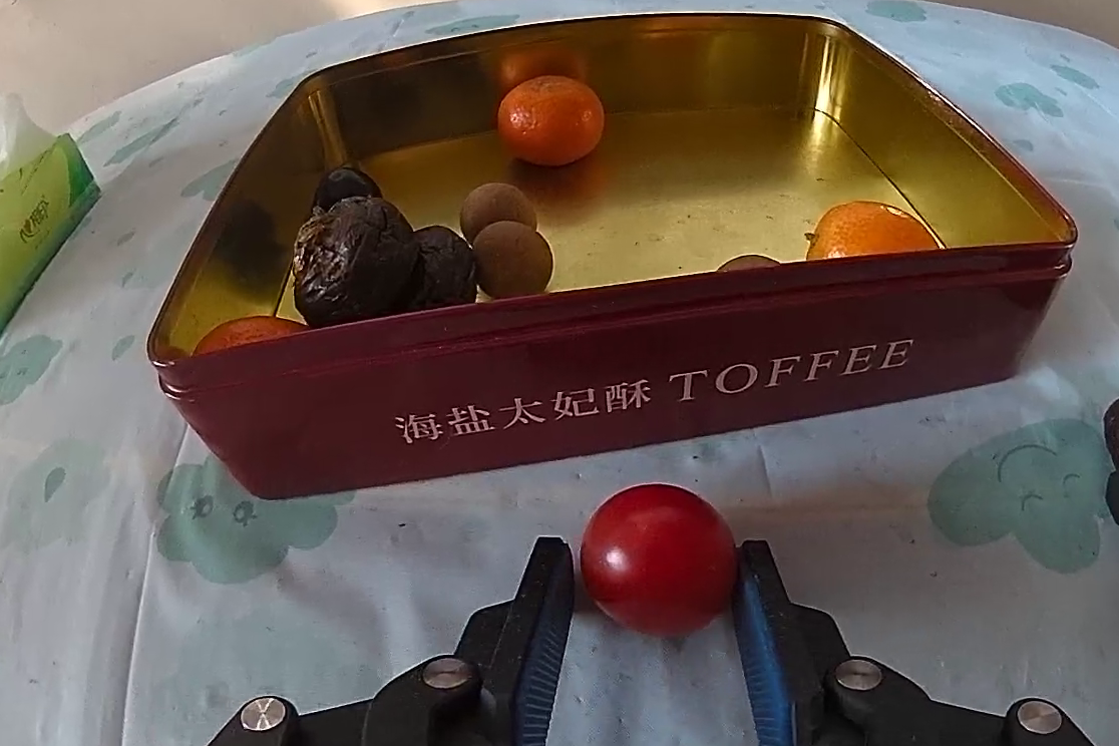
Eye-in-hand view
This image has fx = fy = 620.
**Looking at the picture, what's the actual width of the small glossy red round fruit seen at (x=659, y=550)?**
2.8 cm

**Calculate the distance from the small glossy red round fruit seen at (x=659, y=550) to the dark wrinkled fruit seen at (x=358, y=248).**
9.7 cm

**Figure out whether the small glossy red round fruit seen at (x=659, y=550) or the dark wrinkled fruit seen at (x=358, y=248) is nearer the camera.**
the small glossy red round fruit

